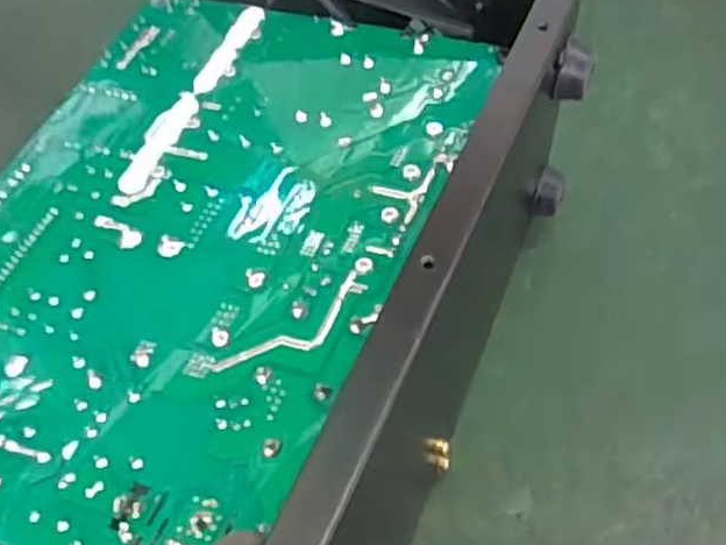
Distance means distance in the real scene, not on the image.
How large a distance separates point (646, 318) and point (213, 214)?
0.203 meters

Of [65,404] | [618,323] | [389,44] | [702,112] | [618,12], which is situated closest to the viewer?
[65,404]

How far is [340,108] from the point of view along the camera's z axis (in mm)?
308

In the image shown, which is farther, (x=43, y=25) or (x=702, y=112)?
(x=43, y=25)

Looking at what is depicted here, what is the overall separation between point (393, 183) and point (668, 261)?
174 mm

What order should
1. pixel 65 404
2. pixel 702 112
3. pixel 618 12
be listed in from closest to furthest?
pixel 65 404 < pixel 702 112 < pixel 618 12

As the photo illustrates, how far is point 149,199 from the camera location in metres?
0.301

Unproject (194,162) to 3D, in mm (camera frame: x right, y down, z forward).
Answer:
(-58, -38, 308)

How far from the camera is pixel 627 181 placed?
408 millimetres

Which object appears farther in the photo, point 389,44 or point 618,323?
point 618,323

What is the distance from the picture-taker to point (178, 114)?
1.067 ft

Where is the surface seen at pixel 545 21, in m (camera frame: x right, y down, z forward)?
(0.070, -0.093, 0.292)

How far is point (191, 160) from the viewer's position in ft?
1.016

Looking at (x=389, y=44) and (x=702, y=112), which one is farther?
(x=702, y=112)

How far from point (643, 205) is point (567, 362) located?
0.107 m

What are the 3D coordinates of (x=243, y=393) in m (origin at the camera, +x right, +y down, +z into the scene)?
(-0.034, 0.037, 0.241)

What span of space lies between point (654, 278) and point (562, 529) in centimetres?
13.9

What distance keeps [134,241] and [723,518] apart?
25.4 cm

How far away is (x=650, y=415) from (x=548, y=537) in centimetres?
7.4

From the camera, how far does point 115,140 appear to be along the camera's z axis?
1.065 feet

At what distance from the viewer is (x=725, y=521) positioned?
0.295 meters

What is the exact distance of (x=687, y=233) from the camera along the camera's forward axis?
38.2 cm

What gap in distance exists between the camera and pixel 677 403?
0.328 m
